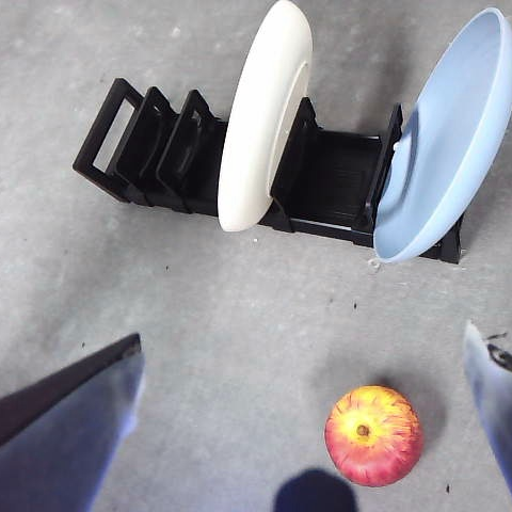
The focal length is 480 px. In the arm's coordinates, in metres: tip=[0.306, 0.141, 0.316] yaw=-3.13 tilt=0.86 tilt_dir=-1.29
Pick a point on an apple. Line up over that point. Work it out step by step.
Apple: at (373, 435)
Where the gripper would land: (399, 432)
Gap right in the image ≈ -0.019 m
Gap up in the image ≈ -0.002 m
Image right, in the arm's axes = (cos(yaw), sin(yaw)) = (cos(-3.13), sin(-3.13)) = (-1.000, -0.012)
Image up, in the arm's axes = (-sin(yaw), cos(yaw)) = (0.012, -1.000)
Move = gap right × image right + gap up × image up = -0.019 × (-1.000, -0.012) + (-0.002) × (0.012, -1.000) = (0.019, 0.002) m
Target = tip + move = (0.306, 0.141) + (0.019, 0.002) = (0.325, 0.143) m
Length of the move = √(0.019² + 0.002²) = 0.019 m
Already lined up (within 0.02 m)? 0.019 < 0.02, so yes
